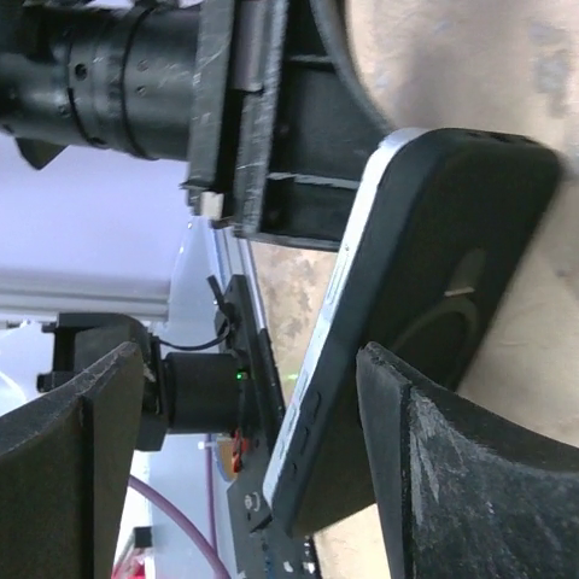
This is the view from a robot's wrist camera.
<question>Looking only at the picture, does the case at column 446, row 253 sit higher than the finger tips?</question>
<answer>yes</answer>
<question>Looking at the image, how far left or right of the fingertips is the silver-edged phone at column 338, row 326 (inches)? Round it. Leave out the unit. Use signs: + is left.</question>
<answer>-1</answer>
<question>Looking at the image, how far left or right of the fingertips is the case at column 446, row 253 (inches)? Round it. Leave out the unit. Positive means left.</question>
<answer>-2</answer>
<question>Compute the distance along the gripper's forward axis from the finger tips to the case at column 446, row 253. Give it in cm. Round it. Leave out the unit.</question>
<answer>2</answer>
